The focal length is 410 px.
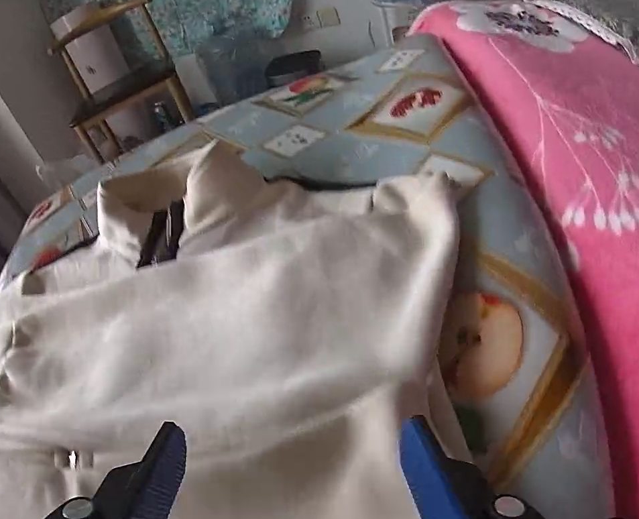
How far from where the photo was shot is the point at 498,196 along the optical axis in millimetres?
292

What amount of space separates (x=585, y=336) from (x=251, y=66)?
1.779 meters

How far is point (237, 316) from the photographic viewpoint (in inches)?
10.65

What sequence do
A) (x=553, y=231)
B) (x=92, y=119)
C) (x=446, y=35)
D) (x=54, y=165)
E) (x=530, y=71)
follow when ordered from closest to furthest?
(x=553, y=231)
(x=530, y=71)
(x=446, y=35)
(x=92, y=119)
(x=54, y=165)

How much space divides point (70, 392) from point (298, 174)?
11.59 inches

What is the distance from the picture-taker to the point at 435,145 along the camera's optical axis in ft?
1.176

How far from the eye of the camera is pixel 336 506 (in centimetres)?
16.9

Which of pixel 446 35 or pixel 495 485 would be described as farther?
pixel 446 35

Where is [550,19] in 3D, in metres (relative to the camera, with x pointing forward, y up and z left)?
(0.564, 0.446, -0.413)

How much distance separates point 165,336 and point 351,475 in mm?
176

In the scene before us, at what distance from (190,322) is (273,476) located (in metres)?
0.140

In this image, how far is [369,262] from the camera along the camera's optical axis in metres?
0.268

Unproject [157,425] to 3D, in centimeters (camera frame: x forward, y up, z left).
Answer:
(21.4, -9.5, 9.5)

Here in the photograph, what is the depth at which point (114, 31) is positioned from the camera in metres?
1.567

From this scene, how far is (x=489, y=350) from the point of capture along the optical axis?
216mm

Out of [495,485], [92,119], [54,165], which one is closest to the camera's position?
[495,485]

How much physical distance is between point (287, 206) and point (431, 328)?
0.192 m

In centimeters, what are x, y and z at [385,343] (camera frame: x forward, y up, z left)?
(22.3, -4.6, -3.7)

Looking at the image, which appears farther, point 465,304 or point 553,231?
point 553,231

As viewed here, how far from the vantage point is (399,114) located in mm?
426

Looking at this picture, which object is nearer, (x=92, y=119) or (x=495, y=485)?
(x=495, y=485)

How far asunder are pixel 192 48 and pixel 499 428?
6.646 feet

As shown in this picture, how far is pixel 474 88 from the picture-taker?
0.454m
